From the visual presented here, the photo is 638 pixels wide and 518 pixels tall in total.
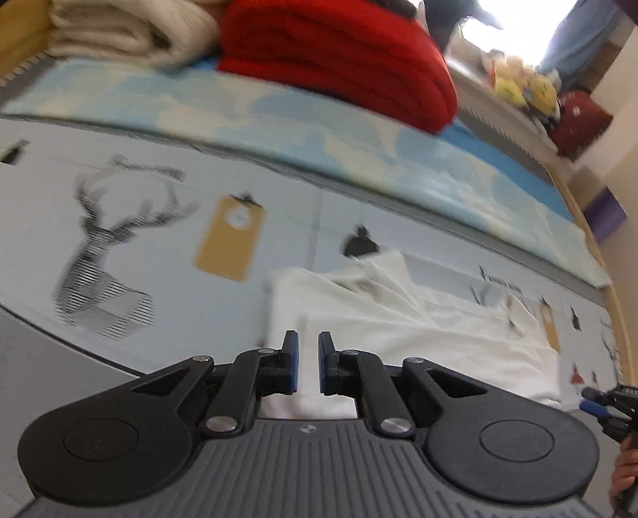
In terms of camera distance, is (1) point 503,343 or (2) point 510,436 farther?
(1) point 503,343

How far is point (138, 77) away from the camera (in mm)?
454

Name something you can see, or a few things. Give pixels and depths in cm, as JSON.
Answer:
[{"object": "white garment", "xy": [398, 318], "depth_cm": 34.2}, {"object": "folded red blanket", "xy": [339, 55], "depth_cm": 49.5}, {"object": "printed bedsheet", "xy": [159, 167], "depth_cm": 35.6}]

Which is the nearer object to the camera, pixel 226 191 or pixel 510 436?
pixel 510 436

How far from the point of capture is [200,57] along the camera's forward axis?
528mm

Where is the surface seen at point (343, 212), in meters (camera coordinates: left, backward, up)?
(-0.047, -0.420, 0.079)

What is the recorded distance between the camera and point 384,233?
42.5cm

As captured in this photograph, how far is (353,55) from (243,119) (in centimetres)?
27.0

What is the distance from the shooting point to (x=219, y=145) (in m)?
0.411

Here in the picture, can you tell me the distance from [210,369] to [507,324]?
48.4cm

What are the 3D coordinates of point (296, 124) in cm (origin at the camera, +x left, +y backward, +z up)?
(2.7, -49.2, 25.6)

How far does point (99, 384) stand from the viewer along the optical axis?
0.205 metres

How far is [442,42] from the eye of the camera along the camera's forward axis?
1.913 ft

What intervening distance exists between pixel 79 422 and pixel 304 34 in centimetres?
64.6

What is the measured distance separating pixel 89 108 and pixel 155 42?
0.746 feet

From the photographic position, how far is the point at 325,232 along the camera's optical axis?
1.273 feet

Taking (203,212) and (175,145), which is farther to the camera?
(175,145)

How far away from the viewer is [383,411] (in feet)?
0.215
